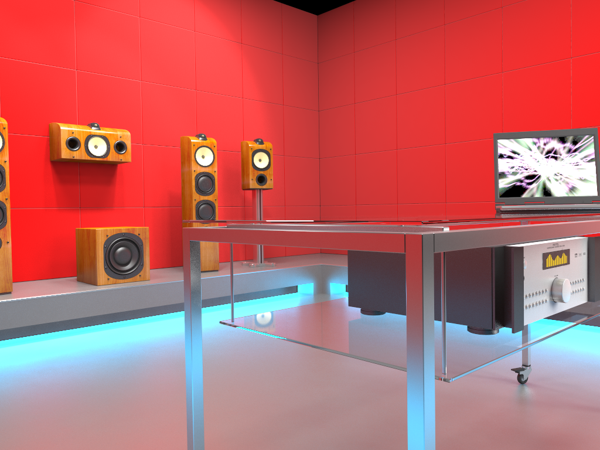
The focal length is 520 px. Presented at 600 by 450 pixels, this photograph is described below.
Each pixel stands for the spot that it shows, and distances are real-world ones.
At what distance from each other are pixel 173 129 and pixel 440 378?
156 inches

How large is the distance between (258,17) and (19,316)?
342 centimetres

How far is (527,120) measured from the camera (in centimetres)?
390

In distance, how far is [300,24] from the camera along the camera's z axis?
5.29 m

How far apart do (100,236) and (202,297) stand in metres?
0.79

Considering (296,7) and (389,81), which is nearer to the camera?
(389,81)

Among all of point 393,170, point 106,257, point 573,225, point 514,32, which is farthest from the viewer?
point 393,170

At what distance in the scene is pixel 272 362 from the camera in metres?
2.42

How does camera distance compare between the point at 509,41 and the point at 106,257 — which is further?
the point at 509,41

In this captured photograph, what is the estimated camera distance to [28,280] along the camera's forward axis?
3560mm

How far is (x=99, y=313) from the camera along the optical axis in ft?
10.2

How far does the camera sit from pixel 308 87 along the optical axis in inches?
212

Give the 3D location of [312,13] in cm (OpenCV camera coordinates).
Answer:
(13, -220, 542)

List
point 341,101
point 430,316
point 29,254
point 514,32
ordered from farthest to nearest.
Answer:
point 341,101 → point 514,32 → point 29,254 → point 430,316

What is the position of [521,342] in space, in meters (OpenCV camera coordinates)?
(0.37, 0.20, 0.86)

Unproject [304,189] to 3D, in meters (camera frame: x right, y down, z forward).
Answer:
(0.05, -0.37, 5.35)

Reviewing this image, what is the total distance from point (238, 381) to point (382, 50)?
3.68 meters

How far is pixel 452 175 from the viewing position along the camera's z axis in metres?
4.37

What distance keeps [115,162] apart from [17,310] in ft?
4.49

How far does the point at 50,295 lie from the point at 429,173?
3.12m

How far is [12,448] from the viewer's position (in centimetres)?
157

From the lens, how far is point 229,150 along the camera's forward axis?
15.4 feet

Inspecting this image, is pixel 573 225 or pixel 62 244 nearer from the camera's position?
pixel 573 225
